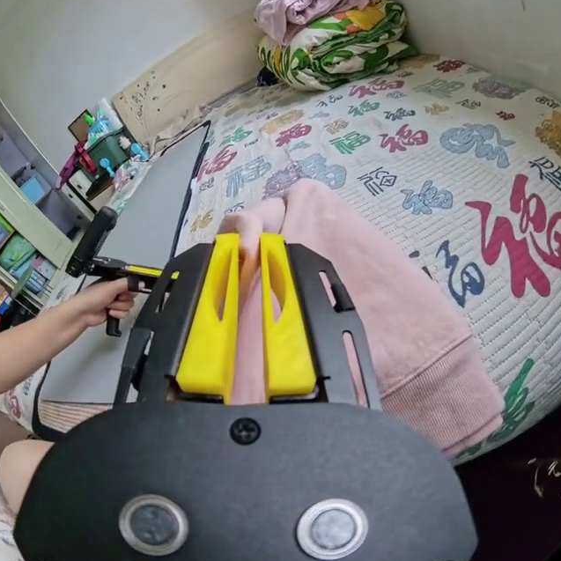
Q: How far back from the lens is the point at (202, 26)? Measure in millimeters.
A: 1290 millimeters
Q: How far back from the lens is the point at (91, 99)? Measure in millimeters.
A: 1538 millimeters
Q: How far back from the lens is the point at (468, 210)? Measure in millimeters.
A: 312 millimeters
